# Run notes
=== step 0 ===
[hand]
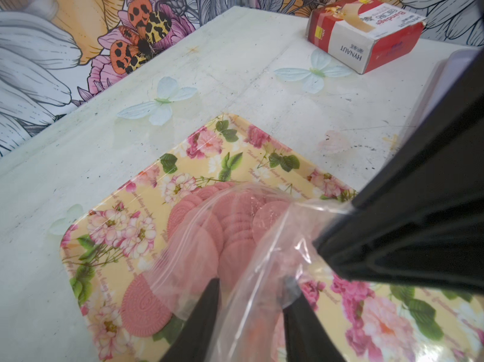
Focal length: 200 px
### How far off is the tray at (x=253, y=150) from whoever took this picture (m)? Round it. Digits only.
0.24

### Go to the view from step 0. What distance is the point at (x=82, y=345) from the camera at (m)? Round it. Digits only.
0.16

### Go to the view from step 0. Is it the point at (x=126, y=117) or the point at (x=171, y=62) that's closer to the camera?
point at (x=126, y=117)

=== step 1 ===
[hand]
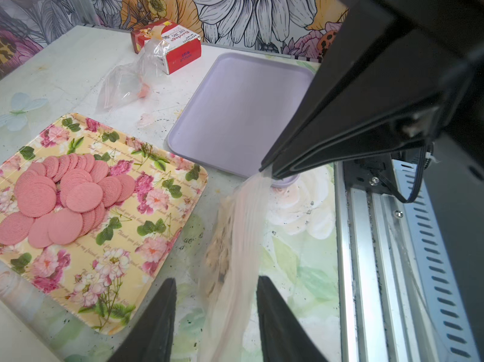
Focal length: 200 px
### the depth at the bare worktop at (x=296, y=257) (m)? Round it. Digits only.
0.27

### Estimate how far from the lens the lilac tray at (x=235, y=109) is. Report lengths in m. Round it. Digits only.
0.39

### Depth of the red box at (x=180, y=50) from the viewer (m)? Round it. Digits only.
0.43

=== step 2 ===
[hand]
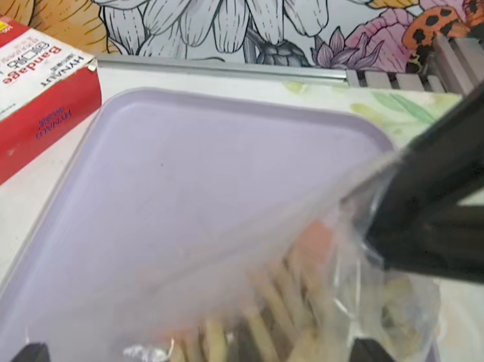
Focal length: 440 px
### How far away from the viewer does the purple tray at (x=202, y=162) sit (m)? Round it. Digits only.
0.32

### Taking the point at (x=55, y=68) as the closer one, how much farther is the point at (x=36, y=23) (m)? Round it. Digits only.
0.15

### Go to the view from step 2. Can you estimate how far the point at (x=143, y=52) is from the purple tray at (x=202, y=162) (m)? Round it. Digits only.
0.23

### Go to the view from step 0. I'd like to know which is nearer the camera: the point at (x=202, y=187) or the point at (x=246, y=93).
point at (x=202, y=187)

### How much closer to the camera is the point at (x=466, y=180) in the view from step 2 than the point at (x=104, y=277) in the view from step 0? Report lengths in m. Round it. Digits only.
0.09

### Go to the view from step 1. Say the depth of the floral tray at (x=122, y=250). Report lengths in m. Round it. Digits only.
0.24

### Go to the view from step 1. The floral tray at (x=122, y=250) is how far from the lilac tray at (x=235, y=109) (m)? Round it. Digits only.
0.30

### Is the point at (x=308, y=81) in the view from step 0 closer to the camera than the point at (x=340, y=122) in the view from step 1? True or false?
False.

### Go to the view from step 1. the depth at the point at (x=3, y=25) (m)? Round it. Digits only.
0.40

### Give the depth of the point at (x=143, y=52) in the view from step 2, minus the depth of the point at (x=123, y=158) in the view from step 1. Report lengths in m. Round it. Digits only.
0.18

